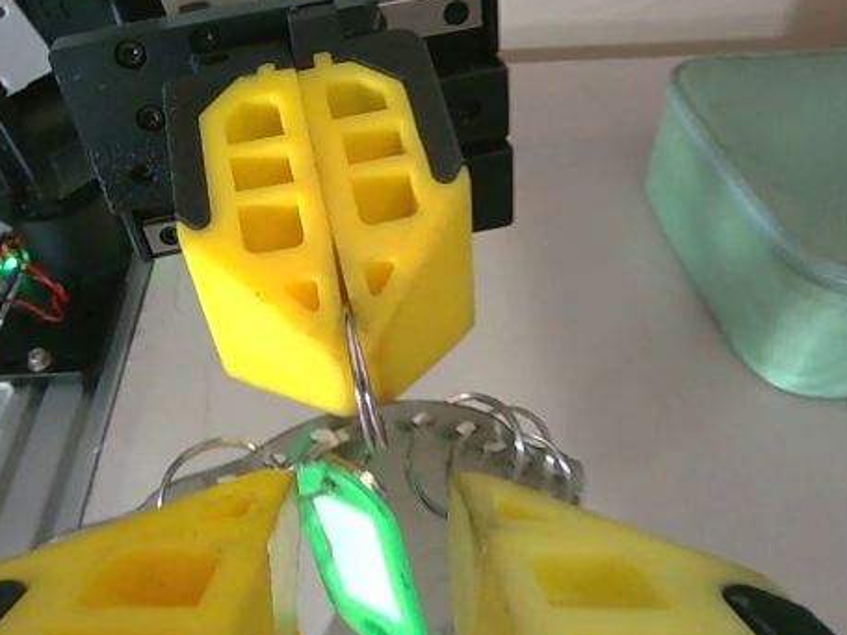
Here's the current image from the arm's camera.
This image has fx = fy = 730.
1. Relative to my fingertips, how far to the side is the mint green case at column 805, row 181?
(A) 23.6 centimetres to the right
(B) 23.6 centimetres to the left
A
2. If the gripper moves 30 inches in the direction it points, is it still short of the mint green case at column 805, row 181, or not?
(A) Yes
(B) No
B
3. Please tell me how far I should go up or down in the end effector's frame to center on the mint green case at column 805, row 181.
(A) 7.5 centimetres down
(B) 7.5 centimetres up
A
